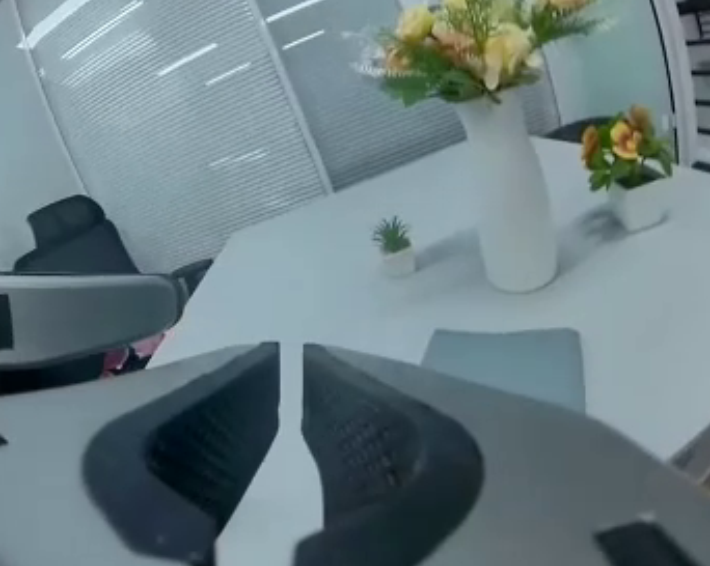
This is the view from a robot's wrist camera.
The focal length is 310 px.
Q: Let me know the depth of the notebook at <501, 374>.
Options: 296 mm | 428 mm
A: 296 mm
Q: So how far away from us is the spot at pixel <476, 409> in this picture?
Options: 44 mm | 76 mm
A: 76 mm
Q: what depth is the spot at pixel <235, 322> at
Options: 309 mm | 547 mm
A: 547 mm
Q: From this vantage point, how far off is the spot at pixel <507, 125>?
Options: 141 mm | 277 mm
A: 277 mm
Q: What's the depth to the spot at pixel <299, 266>?
Options: 656 mm | 385 mm
A: 656 mm
